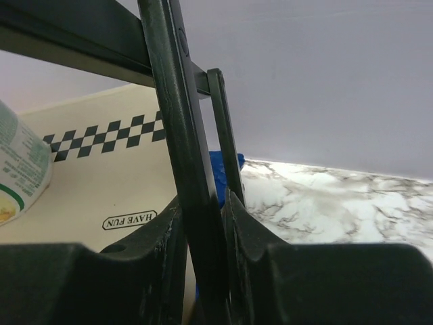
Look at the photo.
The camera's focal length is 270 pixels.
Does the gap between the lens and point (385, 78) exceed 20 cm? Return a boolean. True
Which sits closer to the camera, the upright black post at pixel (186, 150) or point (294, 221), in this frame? upright black post at pixel (186, 150)
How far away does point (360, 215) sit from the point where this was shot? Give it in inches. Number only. 14.4
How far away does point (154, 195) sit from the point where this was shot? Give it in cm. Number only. 18.6
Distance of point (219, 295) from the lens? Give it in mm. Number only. 109
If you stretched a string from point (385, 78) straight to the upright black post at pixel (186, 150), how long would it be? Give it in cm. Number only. 28.9
